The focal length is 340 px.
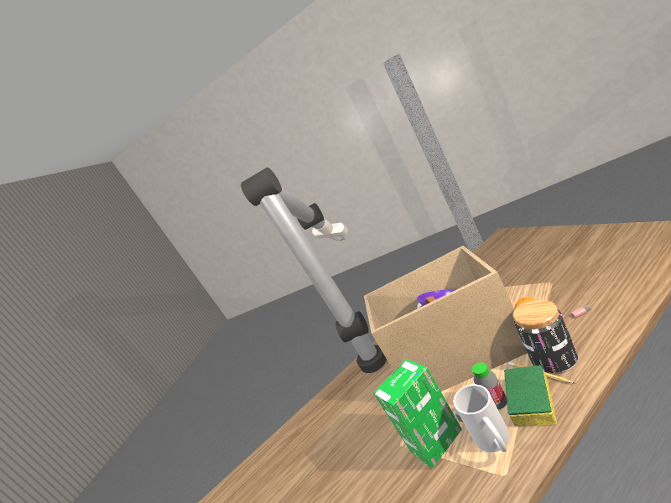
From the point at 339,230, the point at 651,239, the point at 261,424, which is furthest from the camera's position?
the point at 261,424

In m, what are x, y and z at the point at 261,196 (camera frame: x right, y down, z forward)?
(-0.179, -0.133, 0.821)

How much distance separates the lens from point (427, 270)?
91.9 centimetres

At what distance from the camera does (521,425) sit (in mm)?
636

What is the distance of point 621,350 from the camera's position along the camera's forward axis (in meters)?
0.67

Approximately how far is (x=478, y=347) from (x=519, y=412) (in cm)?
16.7

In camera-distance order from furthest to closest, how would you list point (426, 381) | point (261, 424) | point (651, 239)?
point (261, 424) → point (651, 239) → point (426, 381)

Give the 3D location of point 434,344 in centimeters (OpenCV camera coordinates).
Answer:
(22.3, 20.9, 76.8)

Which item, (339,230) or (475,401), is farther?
(339,230)

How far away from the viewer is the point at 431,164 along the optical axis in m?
2.09

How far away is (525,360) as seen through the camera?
0.76 meters

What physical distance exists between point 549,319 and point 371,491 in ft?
1.60

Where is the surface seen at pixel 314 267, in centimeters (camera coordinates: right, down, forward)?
(-5.4, 4.3, 89.8)

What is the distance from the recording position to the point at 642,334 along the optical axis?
0.69 m

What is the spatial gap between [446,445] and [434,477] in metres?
0.06

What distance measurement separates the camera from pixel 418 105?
199.0 centimetres

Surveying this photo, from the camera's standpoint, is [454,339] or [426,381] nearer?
[426,381]

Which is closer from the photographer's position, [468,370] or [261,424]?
[468,370]

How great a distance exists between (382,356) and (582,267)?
60.6cm

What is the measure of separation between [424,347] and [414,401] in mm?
161

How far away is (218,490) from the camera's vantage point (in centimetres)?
89.7

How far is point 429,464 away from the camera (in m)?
0.65

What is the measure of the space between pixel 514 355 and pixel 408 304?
0.28m
